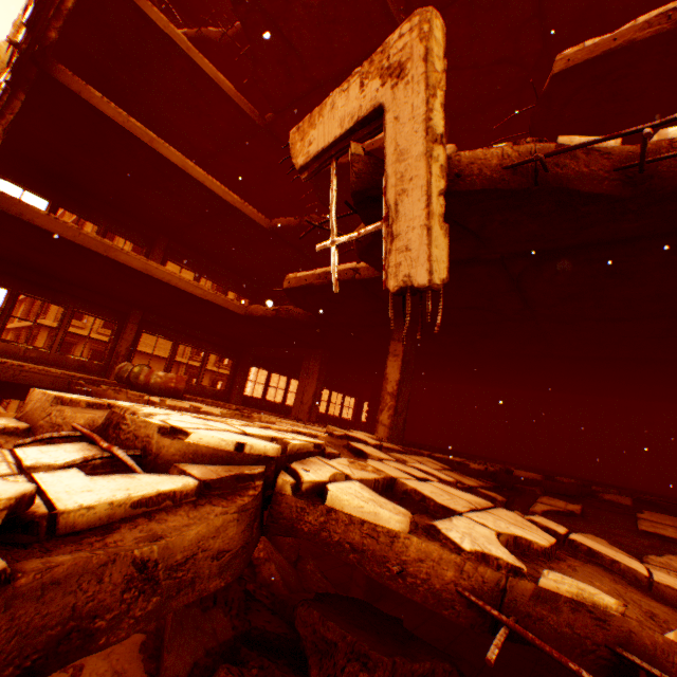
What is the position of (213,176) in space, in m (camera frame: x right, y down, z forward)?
(-5.09, -6.60, 13.76)

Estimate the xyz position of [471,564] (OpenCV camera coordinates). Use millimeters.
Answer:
(730, 1241, 1860)

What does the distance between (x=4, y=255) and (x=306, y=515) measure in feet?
38.7

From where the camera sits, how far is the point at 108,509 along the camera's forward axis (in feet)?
4.31

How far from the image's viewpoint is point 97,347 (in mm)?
25172

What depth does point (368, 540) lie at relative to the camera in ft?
6.57

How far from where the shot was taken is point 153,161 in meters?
8.81

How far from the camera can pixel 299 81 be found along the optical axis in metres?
9.19

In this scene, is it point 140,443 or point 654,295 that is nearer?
point 140,443

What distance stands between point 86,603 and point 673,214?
15.6ft

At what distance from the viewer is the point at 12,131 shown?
28.8 ft

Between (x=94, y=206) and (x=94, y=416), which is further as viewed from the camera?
(x=94, y=206)

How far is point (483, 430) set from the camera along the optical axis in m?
13.1

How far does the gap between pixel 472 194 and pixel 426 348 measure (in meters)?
7.61

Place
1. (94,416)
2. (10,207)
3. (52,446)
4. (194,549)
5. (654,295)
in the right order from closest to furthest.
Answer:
(194,549) → (52,446) → (94,416) → (654,295) → (10,207)

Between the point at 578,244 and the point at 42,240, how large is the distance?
9.99 m

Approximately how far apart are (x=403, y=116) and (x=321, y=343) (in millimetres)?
9848

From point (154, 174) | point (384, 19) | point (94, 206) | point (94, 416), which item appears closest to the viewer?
point (94, 416)

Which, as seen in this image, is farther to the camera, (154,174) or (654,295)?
(154,174)

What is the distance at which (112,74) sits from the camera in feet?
33.0

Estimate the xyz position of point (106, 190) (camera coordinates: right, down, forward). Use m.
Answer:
(-7.34, -4.67, 10.70)

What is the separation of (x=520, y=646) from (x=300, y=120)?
1353 cm

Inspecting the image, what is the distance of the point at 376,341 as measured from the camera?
10.1 m
